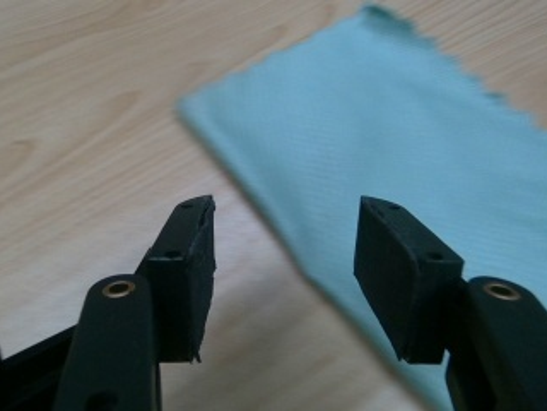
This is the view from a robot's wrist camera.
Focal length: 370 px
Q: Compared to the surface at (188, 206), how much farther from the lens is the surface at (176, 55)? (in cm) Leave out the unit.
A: 8
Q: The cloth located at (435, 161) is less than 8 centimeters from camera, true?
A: no
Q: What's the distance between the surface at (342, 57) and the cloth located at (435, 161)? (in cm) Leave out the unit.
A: 7
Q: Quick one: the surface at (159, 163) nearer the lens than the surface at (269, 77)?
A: yes
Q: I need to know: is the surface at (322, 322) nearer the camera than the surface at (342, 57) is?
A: yes
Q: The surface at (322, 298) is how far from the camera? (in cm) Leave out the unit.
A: 13
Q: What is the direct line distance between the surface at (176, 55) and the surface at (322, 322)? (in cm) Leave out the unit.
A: 14
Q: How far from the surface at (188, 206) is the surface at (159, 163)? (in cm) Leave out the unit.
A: 6
